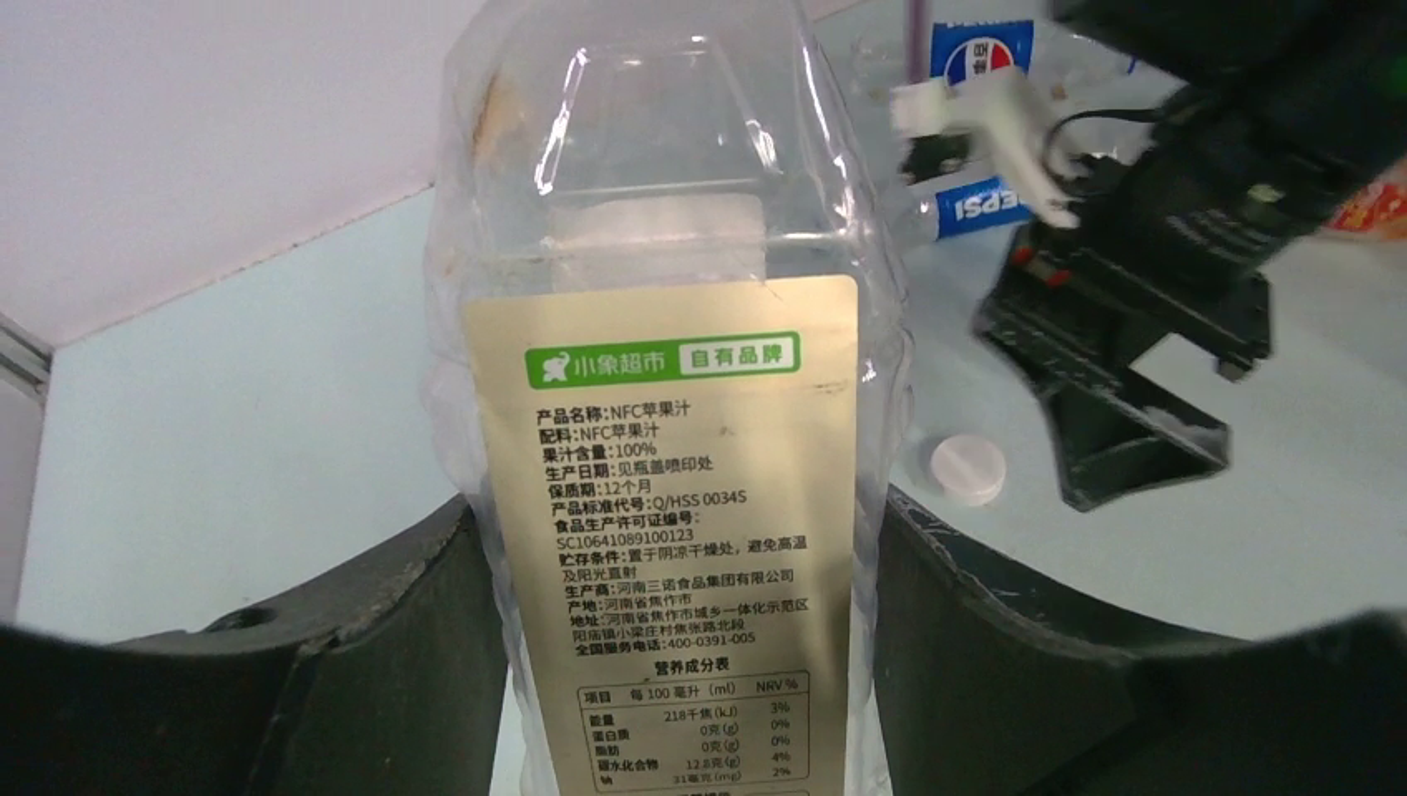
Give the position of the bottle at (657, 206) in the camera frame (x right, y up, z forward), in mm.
(-7, 26, 96)

